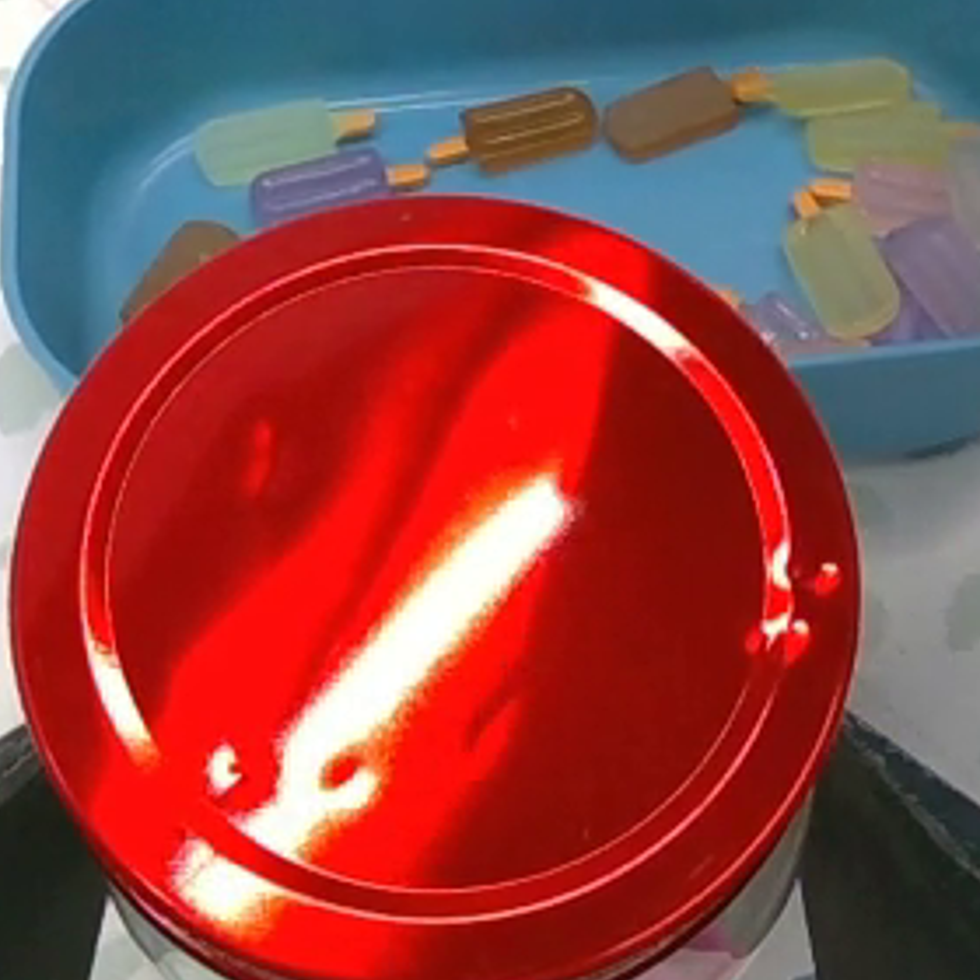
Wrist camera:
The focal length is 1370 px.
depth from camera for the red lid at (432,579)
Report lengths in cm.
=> Roughly 9.9 cm.
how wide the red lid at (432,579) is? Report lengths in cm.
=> Just about 6.1 cm.
